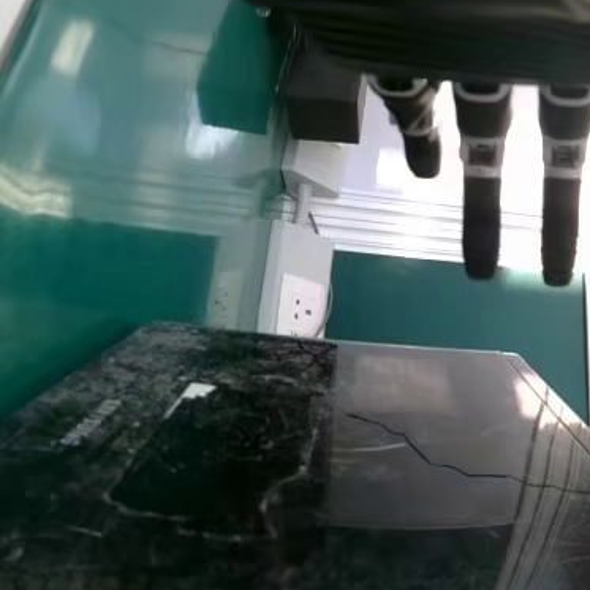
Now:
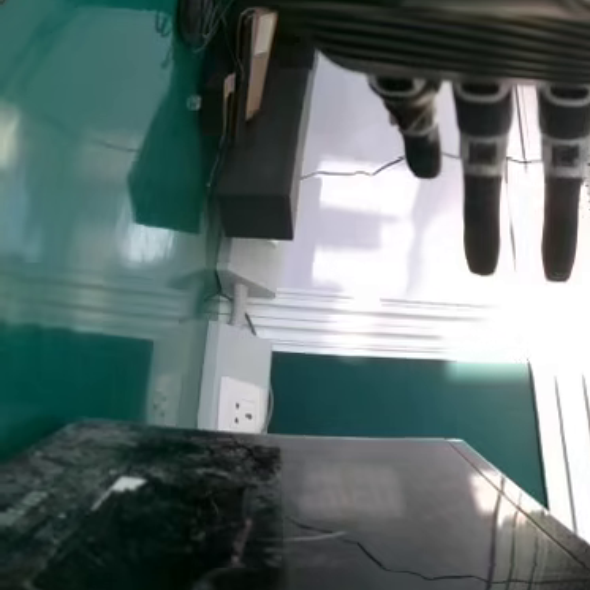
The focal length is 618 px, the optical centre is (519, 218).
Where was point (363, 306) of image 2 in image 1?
[423, 210]
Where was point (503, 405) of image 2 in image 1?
[555, 314]
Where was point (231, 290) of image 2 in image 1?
[296, 189]
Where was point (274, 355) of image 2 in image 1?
[335, 253]
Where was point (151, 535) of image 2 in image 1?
[222, 444]
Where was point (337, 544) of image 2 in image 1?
[398, 459]
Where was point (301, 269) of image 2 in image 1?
[365, 172]
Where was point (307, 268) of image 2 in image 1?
[371, 171]
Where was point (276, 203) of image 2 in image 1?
[342, 108]
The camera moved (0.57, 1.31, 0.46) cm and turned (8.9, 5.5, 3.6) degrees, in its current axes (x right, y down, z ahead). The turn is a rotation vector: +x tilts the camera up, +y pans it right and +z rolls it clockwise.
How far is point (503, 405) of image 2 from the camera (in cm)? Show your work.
In image 1: (555, 314)
Lens distortion: too large to triangulate
Estimated depth ≈ 105.8 cm
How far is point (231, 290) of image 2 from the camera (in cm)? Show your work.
In image 1: (296, 189)
Lens distortion: too large to triangulate
Estimated depth ≈ 98.2 cm
